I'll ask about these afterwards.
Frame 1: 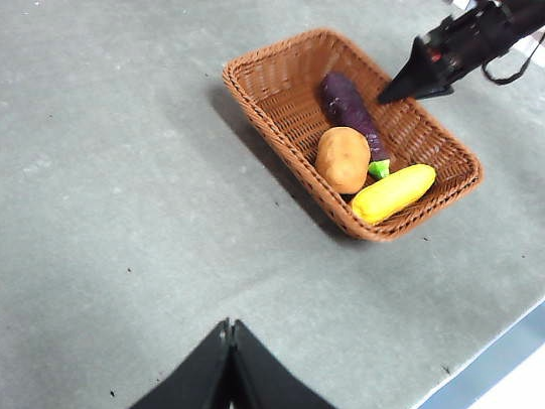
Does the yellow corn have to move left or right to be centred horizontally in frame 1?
Left
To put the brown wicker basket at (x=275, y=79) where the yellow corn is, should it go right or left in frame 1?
Right
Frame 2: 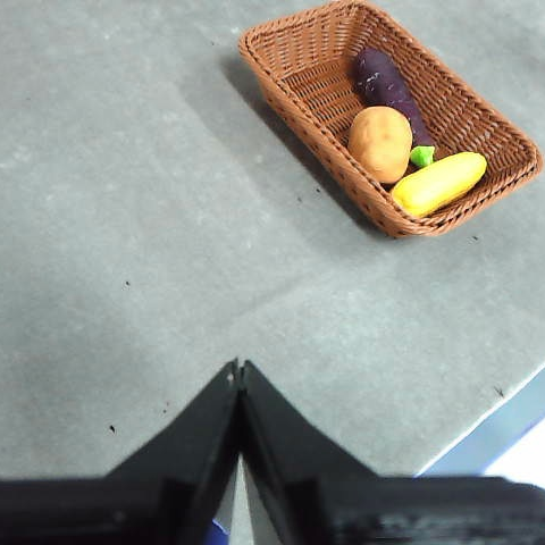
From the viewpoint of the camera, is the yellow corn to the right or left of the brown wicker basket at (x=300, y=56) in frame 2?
Right
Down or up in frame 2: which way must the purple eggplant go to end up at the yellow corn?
Down
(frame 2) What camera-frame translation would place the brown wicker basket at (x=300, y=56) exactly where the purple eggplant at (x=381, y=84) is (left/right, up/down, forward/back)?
Right: 8.2 centimeters, down: 4.4 centimeters, back: 3.3 centimeters
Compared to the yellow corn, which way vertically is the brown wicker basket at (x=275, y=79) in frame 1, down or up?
Up
